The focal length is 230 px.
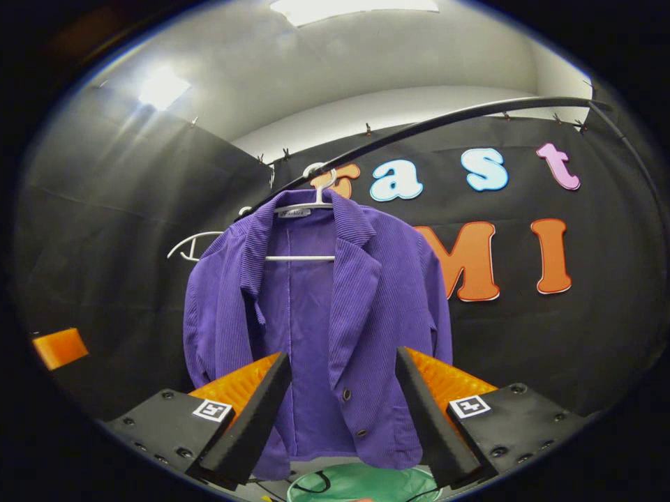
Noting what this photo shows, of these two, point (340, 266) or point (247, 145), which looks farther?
point (247, 145)

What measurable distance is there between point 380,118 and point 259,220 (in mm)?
1718

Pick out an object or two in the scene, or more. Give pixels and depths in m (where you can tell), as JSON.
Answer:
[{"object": "purple jacket", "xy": [317, 328], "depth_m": 0.373}, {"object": "hamper", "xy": [366, 484]}]

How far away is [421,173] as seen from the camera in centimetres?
90.6

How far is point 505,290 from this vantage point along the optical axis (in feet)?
2.117

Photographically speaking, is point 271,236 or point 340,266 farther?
point 271,236

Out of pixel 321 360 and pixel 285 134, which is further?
pixel 285 134

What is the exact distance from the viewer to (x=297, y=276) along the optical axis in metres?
0.392

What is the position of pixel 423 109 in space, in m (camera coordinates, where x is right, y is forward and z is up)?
(0.695, 1.347, 1.291)

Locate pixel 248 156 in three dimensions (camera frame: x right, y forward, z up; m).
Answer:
(-0.539, 1.210, 0.672)

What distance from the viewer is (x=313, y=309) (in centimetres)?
38.2

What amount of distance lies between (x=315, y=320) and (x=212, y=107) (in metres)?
2.543

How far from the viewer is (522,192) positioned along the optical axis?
25.63 inches

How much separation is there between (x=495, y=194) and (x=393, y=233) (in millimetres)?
695

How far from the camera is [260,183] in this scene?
1293 mm

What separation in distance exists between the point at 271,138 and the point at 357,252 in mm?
2297

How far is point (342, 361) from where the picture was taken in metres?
0.298

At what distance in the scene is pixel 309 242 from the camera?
0.395 m
